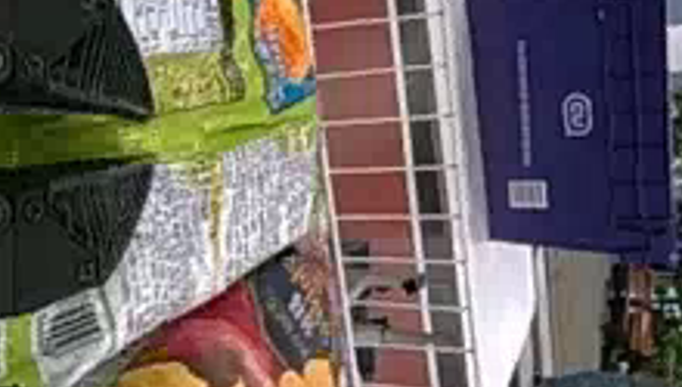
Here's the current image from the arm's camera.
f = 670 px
between the spot at [661, 137] and the spot at [500, 320] which is further from camera -> the spot at [500, 320]
between the spot at [522, 270] and the spot at [534, 122] which is further from camera -> the spot at [522, 270]
between the spot at [606, 109] and the spot at [516, 301] which is further from camera -> the spot at [516, 301]
What's the spatial distance between the spot at [522, 270] and the spot at [500, 320] (inches)? -> 8 in
what depth is the spot at [633, 119] at
(Unit: inches) -> 42 in
